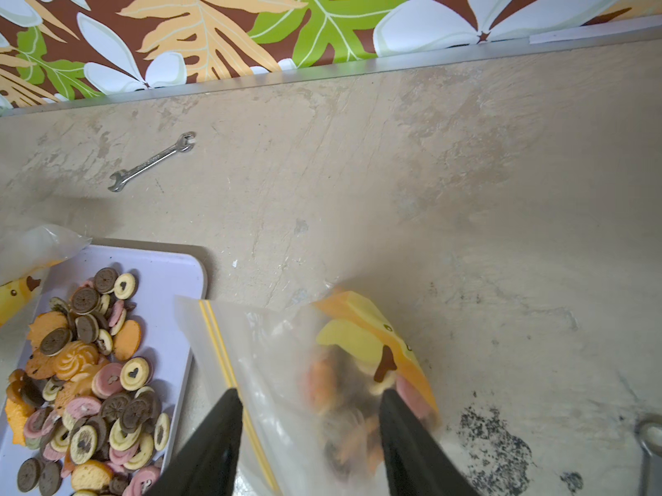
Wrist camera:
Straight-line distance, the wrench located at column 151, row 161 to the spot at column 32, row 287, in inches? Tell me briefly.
roughly 8.7 inches
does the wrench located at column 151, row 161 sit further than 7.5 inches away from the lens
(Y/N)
Y.
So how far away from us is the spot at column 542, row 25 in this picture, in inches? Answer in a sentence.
That's 11.9 inches.
